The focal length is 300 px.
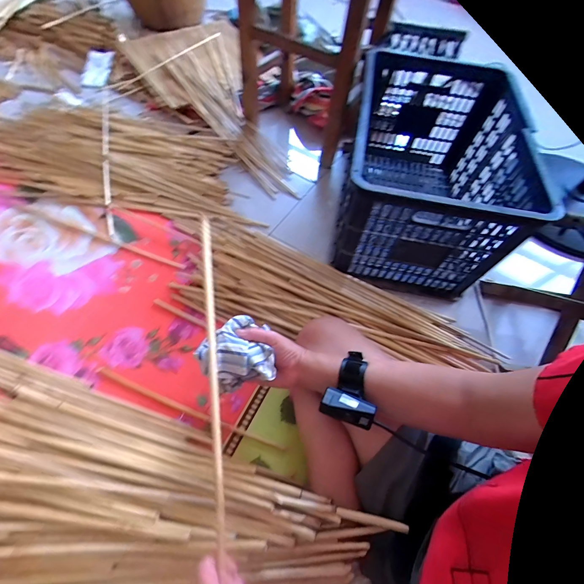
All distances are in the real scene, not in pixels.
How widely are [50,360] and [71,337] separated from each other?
54 mm

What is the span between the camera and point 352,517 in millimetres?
415

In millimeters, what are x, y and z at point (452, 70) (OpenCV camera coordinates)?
(352, -486, 665)

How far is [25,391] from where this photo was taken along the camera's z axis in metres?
0.551

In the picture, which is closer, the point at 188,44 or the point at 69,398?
the point at 69,398

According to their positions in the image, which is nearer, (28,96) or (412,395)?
(412,395)

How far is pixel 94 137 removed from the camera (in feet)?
2.855

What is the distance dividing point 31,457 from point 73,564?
16.7cm

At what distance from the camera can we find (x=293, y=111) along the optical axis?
103.1 cm

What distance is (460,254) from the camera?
1.894 feet

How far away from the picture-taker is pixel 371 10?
74.3 cm

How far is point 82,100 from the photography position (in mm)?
1038

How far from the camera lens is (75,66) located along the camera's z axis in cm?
116.1

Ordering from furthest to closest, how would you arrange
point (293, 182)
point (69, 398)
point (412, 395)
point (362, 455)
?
point (293, 182) → point (69, 398) → point (362, 455) → point (412, 395)

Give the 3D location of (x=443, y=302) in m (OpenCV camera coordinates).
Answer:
(0.355, 0.025, 0.713)

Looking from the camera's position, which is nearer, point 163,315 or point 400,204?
point 400,204

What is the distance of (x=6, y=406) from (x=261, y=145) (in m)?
0.873

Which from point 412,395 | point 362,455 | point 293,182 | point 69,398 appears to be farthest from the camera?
point 293,182

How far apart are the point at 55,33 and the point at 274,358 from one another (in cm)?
167.6

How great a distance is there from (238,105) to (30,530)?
111.4cm

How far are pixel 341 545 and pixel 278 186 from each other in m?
0.799

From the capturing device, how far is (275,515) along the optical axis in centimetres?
41.0

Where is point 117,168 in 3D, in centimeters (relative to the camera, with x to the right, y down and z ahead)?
(-46.8, -33.3, 81.6)
